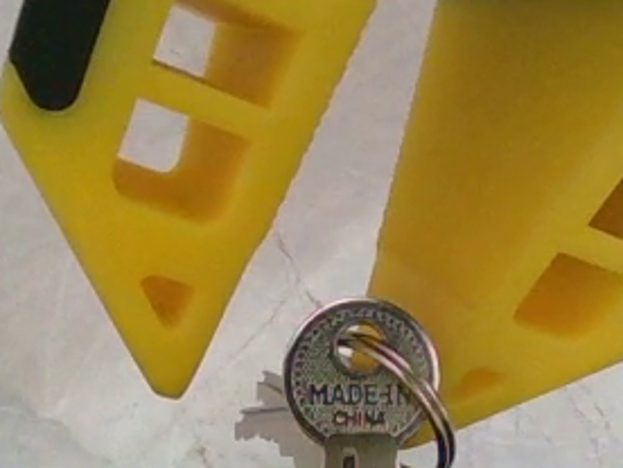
is the camera less than 0.15 m away from point [222, 1]
Write 1 for yes and 0 for no.
1
So how far away from us is the inserted key located at [360, 385] in this picture? Roughly is fine.
0.09 m, roughly.
is point [240, 80] closer than 0.03 m to the camera
Write 1 for yes and 0 for no.
0
i need the depth for point [362, 168]
Roughly is fine.
Somewhere near 0.29 m.
What's the camera depth reading for point [520, 93]? Roughly is fine.
It's about 0.10 m away.
Depth of point [68, 105] from the viewer? Roughly is fine.
It's about 0.07 m away.
